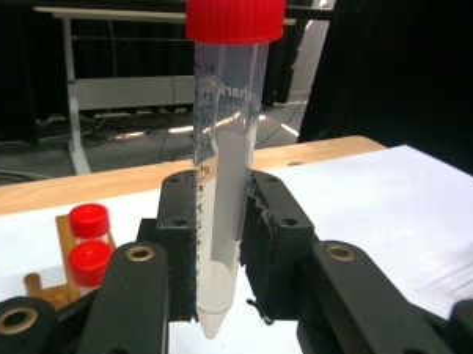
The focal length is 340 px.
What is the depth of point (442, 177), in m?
0.56
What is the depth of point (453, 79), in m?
1.01
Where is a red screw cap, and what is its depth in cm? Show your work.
Position in the image: (90, 254)
Endpoints: (89, 241), (89, 285)
Size in pixels = 285 − 241 = 44 px
Real size ≈ 2.1 cm
Distance from the camera = focal length × real size / size in pixels = 340 × 2.1 / 44 = 16.2 cm
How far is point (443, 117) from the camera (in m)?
1.05
